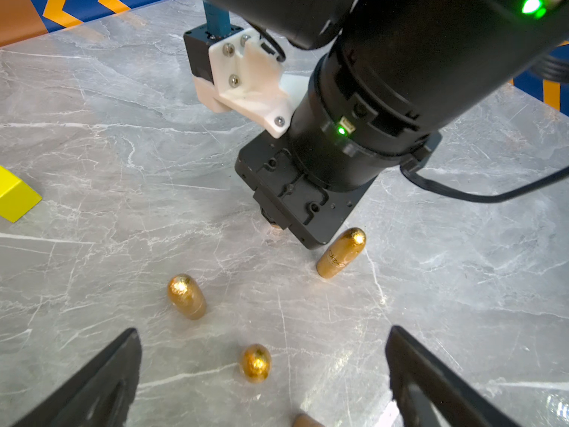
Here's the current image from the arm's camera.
* **the free lipstick width estimate:** 16 millimetres.
* **the free lipstick camera range:** 131 millimetres.
